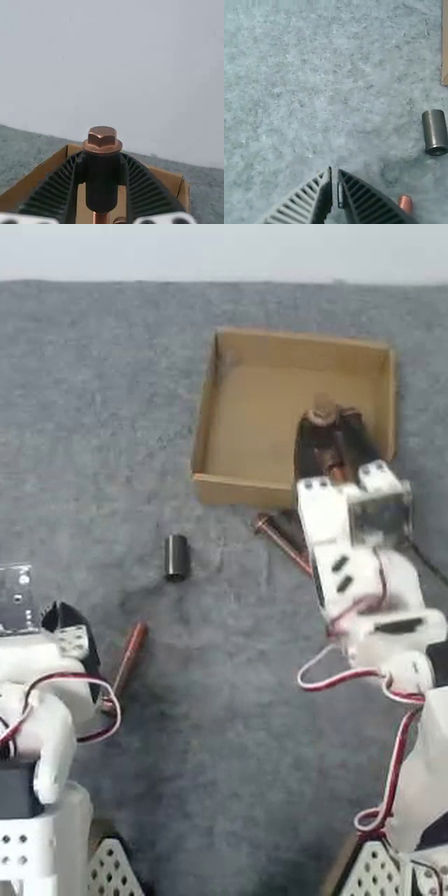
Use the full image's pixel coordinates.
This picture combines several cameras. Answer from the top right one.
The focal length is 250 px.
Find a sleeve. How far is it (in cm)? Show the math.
Location: (436, 132)
Endpoints: (431, 109), (438, 155)
Apparent size = sqrt((438 - 431)^2 + (155 - 109)^2) = 47 px
Real size ≈ 3.4 cm
Depth = focal length * real size / apparent size = 250 * 3.4 / 47 = 18.1 cm
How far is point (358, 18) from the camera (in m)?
0.231
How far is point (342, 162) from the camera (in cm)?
16.6
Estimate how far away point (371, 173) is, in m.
0.165
